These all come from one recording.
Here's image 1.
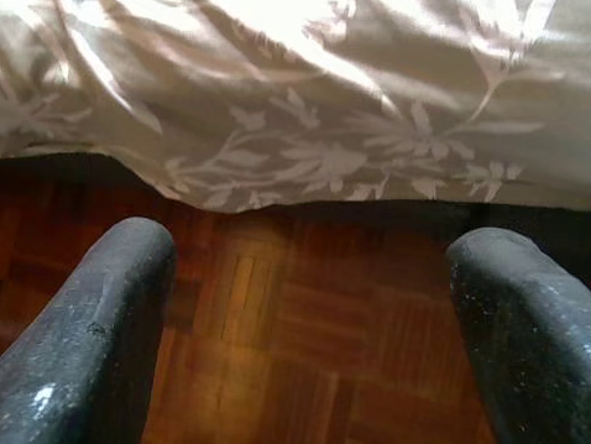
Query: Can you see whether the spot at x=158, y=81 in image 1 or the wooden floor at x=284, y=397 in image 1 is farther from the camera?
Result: The wooden floor at x=284, y=397 in image 1
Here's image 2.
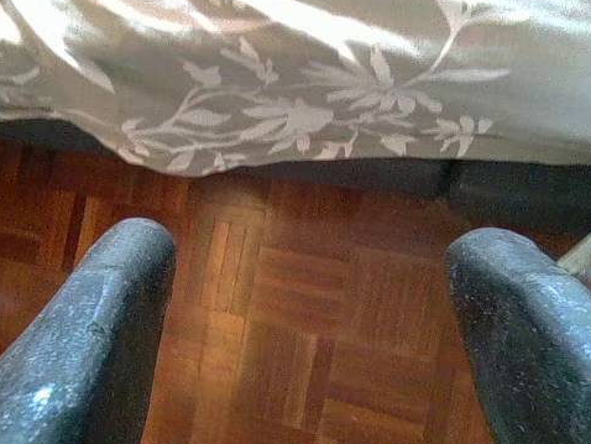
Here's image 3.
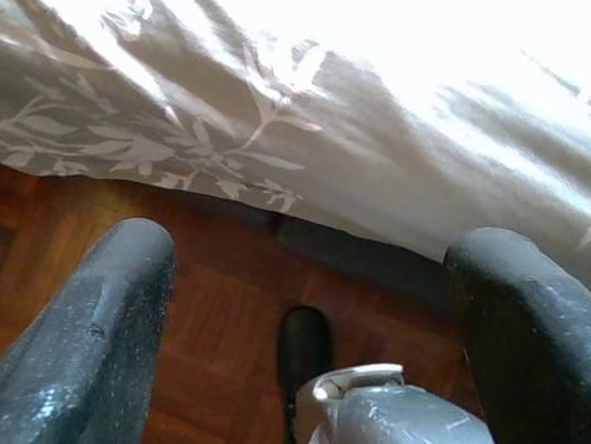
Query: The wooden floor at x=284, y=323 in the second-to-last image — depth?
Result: Approximately 70.6 centimetres
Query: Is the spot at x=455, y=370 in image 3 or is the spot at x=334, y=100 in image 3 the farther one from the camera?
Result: The spot at x=455, y=370 in image 3
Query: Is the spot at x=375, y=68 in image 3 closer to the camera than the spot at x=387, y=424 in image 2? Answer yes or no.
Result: Yes
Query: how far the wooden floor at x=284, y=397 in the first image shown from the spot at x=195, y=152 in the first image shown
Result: Approximately 44.0 centimetres
